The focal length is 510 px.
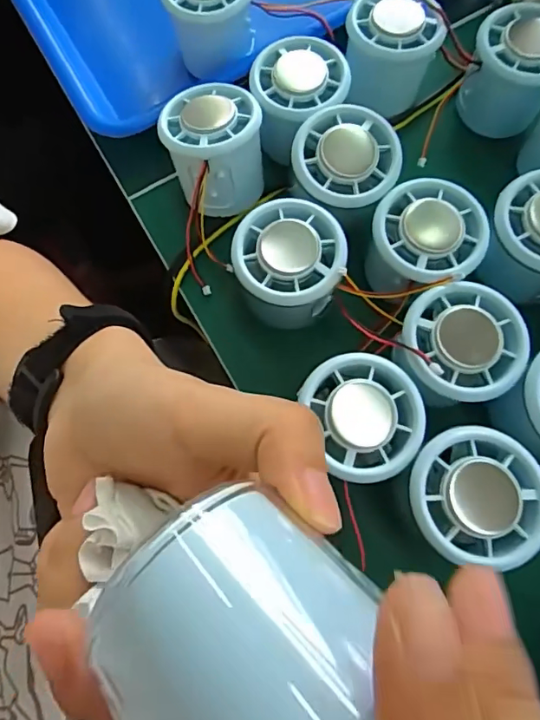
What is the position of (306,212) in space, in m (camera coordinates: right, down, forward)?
(0.019, -0.077, 0.254)

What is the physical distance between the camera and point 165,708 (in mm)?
104

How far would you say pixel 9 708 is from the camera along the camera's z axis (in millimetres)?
250

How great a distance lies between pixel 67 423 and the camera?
18.7 centimetres

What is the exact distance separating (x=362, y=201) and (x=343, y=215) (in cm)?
1.2

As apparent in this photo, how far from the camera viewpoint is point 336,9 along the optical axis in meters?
0.30

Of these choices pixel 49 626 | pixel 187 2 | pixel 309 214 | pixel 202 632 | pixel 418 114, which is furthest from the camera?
pixel 418 114

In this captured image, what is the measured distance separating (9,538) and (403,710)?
0.26 m

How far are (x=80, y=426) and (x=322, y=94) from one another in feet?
0.72

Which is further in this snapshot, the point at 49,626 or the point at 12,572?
the point at 12,572

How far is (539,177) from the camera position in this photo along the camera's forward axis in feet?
0.83

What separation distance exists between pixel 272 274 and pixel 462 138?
0.648 feet

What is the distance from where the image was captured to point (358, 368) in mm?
242

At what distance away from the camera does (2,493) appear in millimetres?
275

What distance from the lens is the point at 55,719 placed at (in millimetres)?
279

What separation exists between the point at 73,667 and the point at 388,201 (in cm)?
23.0

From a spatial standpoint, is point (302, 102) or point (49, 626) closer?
point (49, 626)

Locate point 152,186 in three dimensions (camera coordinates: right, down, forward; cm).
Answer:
(-7.6, -11.5, 32.2)

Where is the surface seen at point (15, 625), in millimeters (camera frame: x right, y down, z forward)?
(-131, 134, 276)

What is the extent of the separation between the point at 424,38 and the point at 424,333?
17.1 centimetres

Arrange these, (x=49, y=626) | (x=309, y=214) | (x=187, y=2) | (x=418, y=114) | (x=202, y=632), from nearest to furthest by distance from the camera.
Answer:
(x=202, y=632) < (x=49, y=626) < (x=309, y=214) < (x=187, y=2) < (x=418, y=114)

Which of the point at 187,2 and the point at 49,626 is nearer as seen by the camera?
the point at 49,626

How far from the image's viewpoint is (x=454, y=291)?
24.7cm
